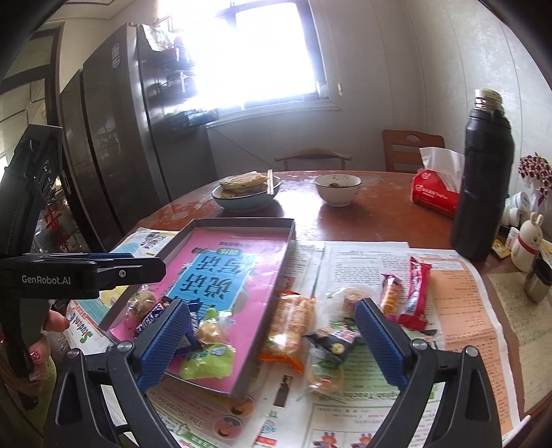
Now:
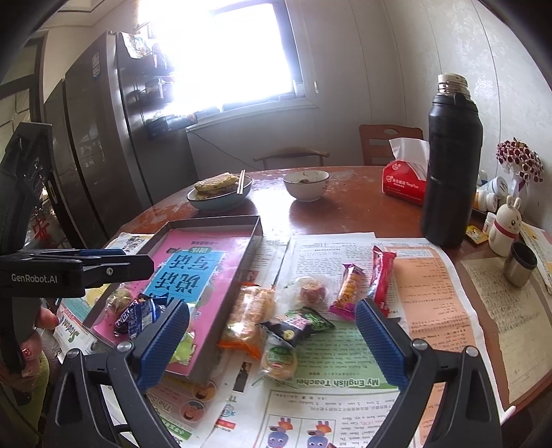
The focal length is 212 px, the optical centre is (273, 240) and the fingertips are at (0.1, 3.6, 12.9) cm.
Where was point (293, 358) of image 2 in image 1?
[340, 372]
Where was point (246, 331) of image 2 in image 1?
[291, 343]
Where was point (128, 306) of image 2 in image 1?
[151, 310]
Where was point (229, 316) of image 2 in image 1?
[270, 326]
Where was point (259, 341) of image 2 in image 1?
[302, 353]
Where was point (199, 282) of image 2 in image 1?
[232, 287]
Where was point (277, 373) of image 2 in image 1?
[325, 388]
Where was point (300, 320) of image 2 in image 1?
[347, 333]
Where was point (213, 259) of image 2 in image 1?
[245, 263]
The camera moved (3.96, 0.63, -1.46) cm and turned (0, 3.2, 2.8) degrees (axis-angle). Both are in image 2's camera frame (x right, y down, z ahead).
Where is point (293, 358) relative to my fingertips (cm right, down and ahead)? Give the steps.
Match in image 1: (340, 372)
Lens distortion: too large to triangulate
Depth by eye ~ 17.7 cm
Right of the camera ~ 1.8 cm
Down from the camera ~ 11.0 cm
From the fingertips = (right, down, depth) - fingertips = (1.8, 11.0, 17.7) - (0.1, 3.6, 12.9) = (1.7, 7.4, 4.8) cm
Is that point where the fingertips would close? no
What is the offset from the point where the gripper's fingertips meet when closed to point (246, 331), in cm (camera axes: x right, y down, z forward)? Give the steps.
Match in image 1: (291, 343)
Lens distortion: too large to triangulate
Depth by eye ~ 20.8 cm
Right of the camera ~ -2.9 cm
Down from the camera ~ 9.5 cm
From the fingertips = (right, down, depth) - fingertips = (-2.9, 9.5, 20.8) - (0.1, 3.6, 12.9) = (-3.0, 5.9, 7.9) cm
Is that point where the fingertips would close? no
